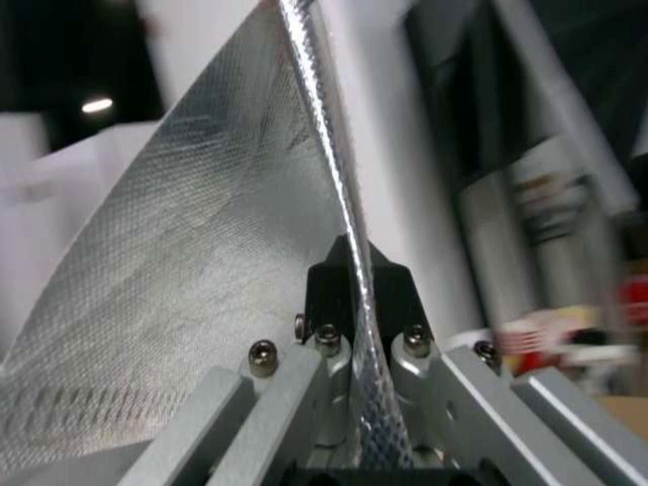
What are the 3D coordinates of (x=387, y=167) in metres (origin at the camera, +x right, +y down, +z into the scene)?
(0.171, -0.160, 0.885)

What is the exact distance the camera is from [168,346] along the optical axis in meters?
0.182

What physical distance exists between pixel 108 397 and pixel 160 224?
0.072 meters

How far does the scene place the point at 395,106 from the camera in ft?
2.978

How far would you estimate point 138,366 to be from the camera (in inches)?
6.91

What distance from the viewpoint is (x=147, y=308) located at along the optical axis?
17.6 centimetres

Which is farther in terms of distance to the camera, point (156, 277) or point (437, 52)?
point (437, 52)

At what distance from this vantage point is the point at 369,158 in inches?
34.03

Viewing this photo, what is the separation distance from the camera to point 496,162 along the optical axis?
0.893m

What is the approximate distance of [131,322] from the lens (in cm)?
17.3

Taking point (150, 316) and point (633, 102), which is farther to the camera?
point (633, 102)

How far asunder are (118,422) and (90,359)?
2.9cm

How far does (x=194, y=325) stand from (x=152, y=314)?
2.3 centimetres

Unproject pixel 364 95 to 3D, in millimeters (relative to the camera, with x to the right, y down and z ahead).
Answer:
(101, -291, 838)

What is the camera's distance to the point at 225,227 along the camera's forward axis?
181 mm

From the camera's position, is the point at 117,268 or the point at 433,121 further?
the point at 433,121

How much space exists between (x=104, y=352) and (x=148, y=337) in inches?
0.82

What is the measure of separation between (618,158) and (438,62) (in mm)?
575

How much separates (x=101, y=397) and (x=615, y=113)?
1243 mm

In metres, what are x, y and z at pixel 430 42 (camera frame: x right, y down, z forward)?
(0.273, -0.396, 0.836)

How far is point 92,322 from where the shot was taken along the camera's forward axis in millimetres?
163
